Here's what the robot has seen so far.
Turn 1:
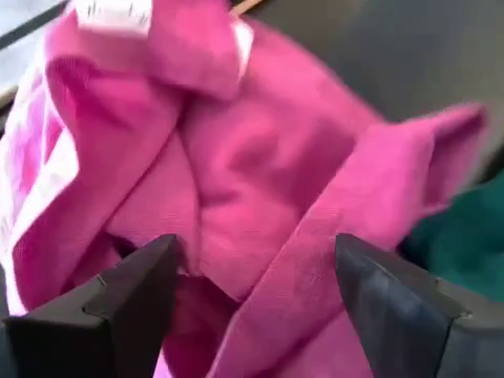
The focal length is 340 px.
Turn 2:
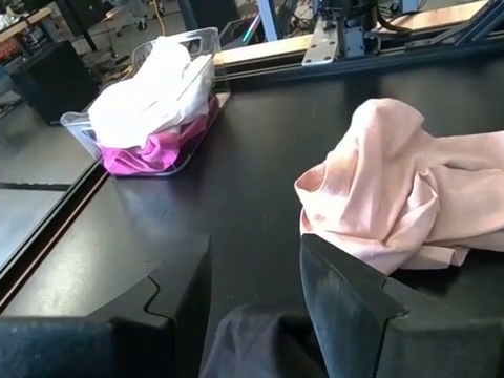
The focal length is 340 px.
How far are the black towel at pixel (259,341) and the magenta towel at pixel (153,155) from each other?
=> It comes to 32.2 cm.
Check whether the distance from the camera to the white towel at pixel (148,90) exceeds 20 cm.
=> yes
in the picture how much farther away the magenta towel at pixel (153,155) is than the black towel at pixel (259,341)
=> 25.6 cm, approximately.
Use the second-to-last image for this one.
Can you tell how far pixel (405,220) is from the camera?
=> Close to 10.7 cm.
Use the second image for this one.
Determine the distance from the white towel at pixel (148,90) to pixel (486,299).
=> Close to 41.0 cm.
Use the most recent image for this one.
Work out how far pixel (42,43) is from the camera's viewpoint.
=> Somewhere near 339.1 cm.
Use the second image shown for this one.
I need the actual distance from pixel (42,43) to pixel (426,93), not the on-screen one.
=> About 405.7 cm apart.
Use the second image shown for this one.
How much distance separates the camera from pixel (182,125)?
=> Looks like 46.9 cm.
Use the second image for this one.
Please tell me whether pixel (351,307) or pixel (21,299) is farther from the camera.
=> My answer is pixel (21,299).
